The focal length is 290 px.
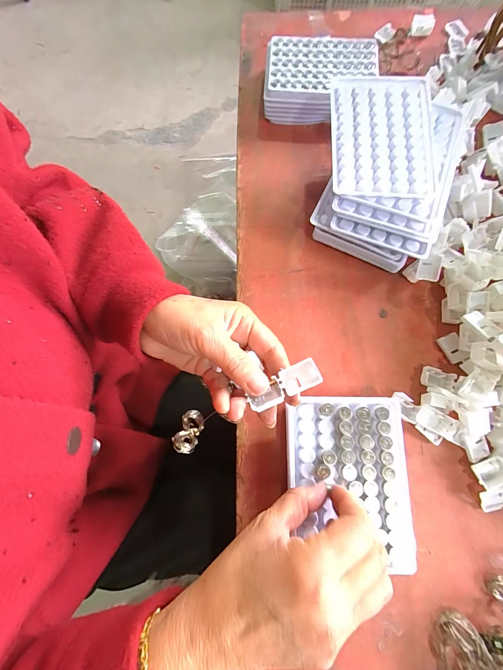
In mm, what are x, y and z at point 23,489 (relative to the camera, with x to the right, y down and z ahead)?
(-139, 94, 175)

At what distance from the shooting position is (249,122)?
1.139 ft

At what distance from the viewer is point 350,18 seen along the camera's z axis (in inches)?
15.02

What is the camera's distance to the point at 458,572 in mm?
235

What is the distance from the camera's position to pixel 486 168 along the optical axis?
0.312m

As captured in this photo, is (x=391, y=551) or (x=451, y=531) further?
(x=451, y=531)

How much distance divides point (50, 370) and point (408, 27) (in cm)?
57.3

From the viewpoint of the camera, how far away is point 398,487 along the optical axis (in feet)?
0.749

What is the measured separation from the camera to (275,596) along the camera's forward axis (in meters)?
0.151

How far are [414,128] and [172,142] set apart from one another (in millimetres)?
927

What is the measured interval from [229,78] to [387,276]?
3.574 feet

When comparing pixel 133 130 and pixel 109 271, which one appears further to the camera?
pixel 133 130

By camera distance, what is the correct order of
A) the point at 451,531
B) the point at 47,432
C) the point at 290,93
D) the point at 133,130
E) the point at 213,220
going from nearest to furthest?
the point at 47,432, the point at 451,531, the point at 290,93, the point at 213,220, the point at 133,130

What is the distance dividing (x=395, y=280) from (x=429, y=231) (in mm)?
53

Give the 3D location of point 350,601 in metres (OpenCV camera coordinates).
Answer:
(0.055, 0.148, 0.160)

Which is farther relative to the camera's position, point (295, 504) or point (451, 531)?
point (451, 531)

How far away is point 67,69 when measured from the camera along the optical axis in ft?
3.404

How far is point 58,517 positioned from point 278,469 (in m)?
0.174

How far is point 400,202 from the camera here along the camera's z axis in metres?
0.261

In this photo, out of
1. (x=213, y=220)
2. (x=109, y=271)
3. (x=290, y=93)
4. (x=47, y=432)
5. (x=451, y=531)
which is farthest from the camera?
(x=213, y=220)

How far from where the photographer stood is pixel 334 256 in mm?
304

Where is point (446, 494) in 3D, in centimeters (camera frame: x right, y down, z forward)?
(16.9, 13.9, 25.0)

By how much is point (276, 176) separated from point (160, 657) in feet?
1.310
